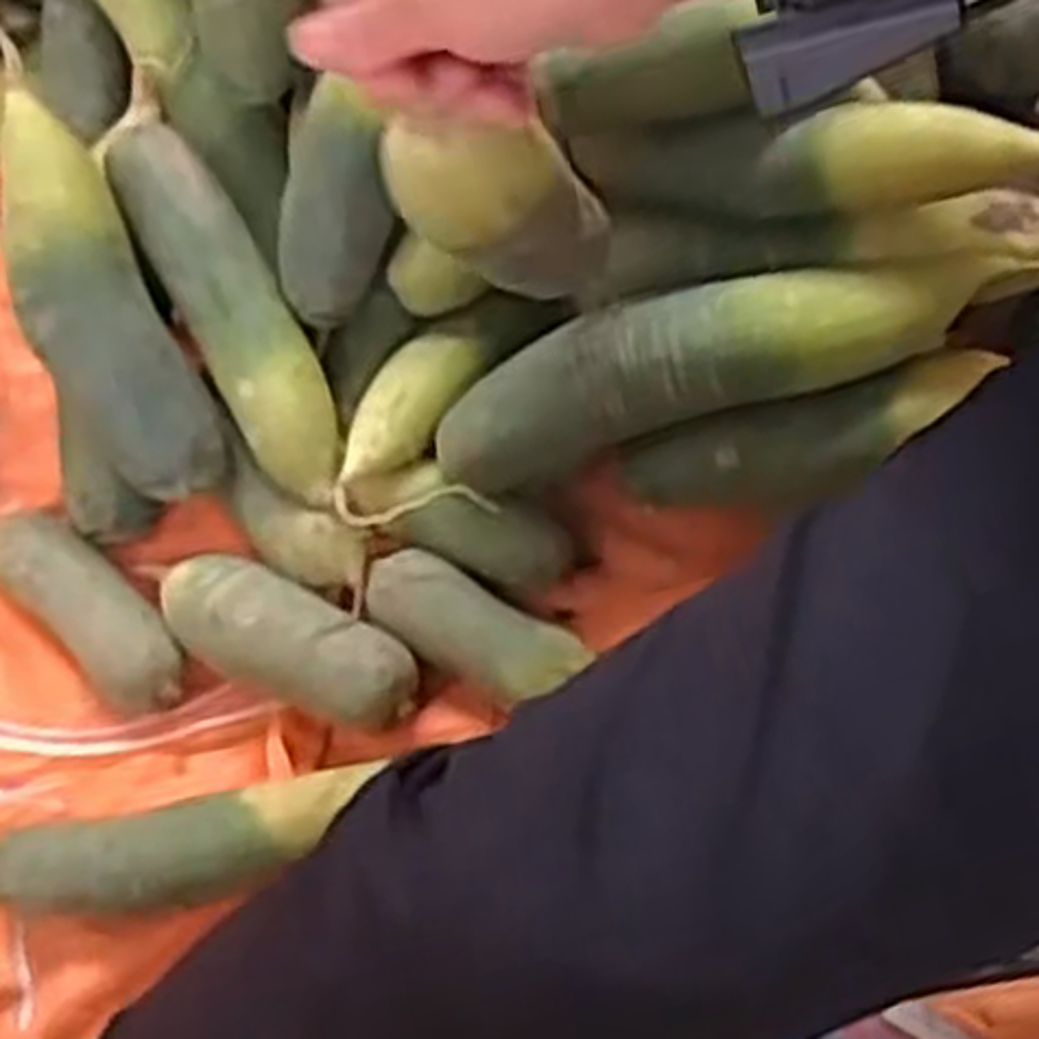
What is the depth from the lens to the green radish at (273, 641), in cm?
78.8
